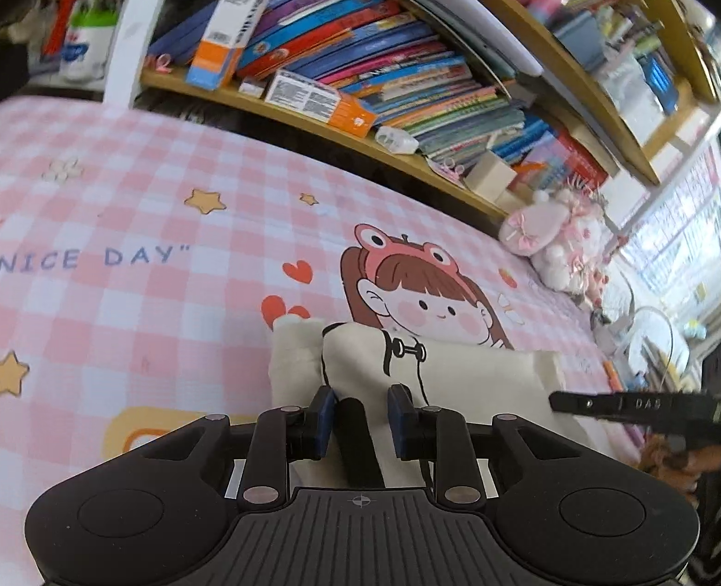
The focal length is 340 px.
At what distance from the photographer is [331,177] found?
39.0cm

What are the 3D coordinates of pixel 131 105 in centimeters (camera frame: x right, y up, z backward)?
(-27.5, 23.0, -30.2)

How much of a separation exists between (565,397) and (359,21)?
0.485 meters

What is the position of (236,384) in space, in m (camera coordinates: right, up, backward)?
(-0.065, -0.047, -0.169)

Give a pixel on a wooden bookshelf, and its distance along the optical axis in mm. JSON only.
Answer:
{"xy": [308, 126], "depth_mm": 391}

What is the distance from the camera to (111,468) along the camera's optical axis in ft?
0.179

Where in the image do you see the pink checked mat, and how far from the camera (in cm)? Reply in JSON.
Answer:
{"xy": [132, 232], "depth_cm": 19.5}

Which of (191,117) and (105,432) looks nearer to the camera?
(105,432)

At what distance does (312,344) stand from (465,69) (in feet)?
1.605

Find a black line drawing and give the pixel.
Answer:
(398,348)

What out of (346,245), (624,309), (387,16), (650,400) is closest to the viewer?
(650,400)

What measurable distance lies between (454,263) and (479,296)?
2.01 inches

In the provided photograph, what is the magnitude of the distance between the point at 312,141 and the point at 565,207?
16.80 inches

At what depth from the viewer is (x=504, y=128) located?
495 millimetres

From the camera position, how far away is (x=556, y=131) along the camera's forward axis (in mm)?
508

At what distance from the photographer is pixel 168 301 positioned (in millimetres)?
179

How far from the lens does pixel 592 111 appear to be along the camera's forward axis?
47.0cm

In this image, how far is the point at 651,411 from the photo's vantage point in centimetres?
17.7

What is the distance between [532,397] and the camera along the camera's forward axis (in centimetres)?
22.9

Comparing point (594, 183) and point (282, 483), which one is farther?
point (594, 183)
